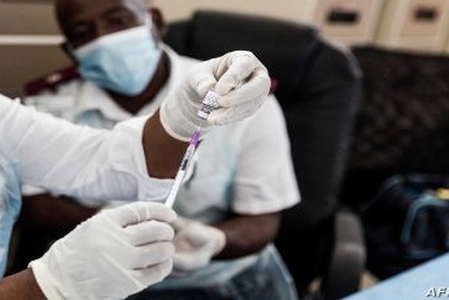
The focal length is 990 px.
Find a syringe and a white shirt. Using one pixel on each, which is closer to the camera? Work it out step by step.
Syringe: pixel (192, 147), depth ≈ 116.7 cm
White shirt: pixel (221, 152), depth ≈ 154.8 cm
Depths: 116.7 < 154.8
Answer: syringe
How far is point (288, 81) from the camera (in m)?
1.75
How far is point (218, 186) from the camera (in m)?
1.57
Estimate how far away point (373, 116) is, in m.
2.28
